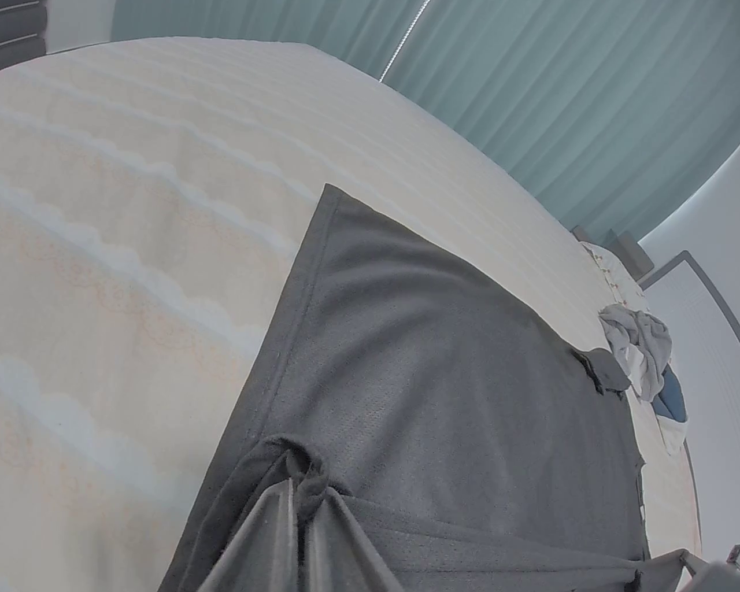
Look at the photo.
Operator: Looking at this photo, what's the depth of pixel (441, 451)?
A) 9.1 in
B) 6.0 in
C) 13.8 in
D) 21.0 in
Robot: B
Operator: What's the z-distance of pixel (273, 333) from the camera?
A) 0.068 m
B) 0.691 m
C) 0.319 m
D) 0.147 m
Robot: D
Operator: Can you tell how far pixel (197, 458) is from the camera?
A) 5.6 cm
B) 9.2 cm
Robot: B
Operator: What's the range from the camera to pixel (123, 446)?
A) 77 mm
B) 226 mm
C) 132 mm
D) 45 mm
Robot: A
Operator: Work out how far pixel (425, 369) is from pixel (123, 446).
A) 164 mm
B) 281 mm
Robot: A
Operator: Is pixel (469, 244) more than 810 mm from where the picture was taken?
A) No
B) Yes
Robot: A
